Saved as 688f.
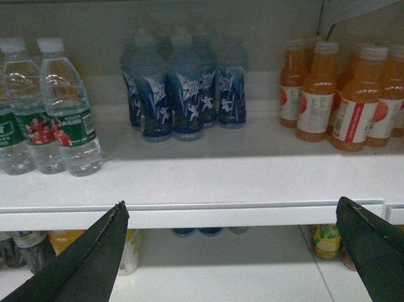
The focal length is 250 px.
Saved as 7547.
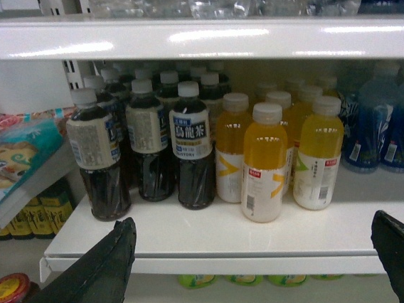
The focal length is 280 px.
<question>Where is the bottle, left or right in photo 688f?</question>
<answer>left</answer>
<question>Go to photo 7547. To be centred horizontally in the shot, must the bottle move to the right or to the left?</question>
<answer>left</answer>
